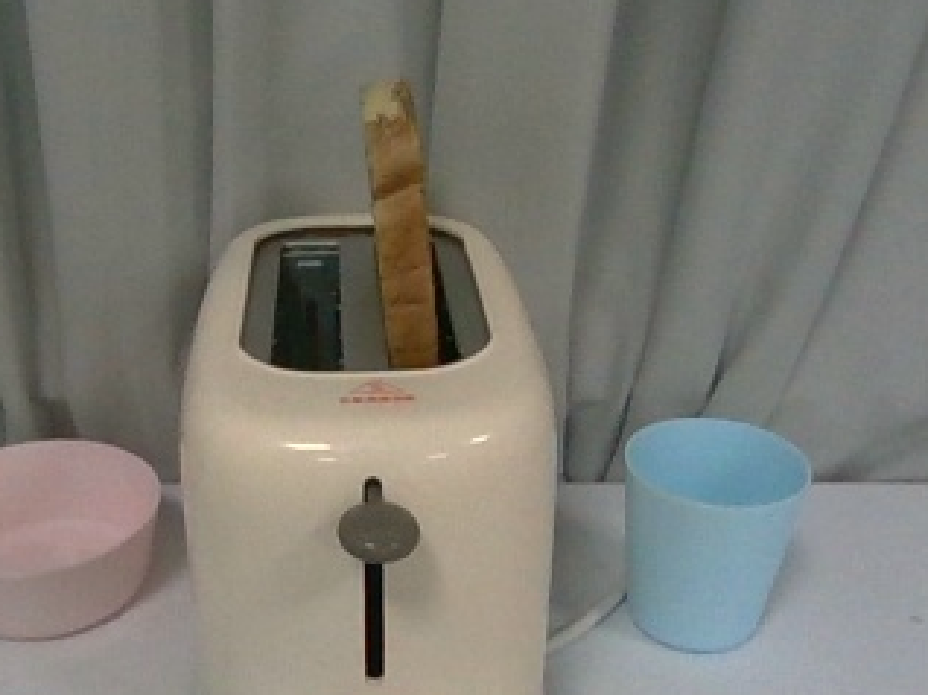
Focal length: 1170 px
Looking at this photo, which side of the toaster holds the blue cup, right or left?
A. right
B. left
A
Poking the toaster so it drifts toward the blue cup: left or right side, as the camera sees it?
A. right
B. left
B
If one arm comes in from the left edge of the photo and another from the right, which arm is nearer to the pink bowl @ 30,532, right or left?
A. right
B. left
B
